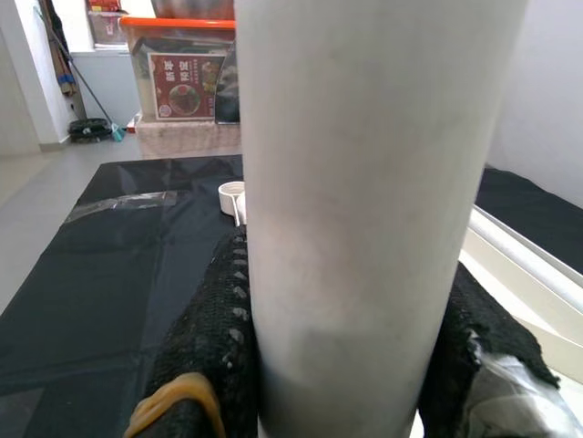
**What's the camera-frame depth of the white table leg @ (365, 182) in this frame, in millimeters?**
It's about 53 millimeters away.

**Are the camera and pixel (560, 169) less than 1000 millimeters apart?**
yes

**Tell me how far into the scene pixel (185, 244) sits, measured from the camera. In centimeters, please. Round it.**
46 centimeters or so.

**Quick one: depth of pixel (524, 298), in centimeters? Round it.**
Pixel (524, 298) sits about 38 centimeters away.

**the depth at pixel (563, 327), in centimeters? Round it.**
The camera is 34 centimeters from pixel (563, 327).

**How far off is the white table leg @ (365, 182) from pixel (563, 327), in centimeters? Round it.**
About 38 centimeters apart.

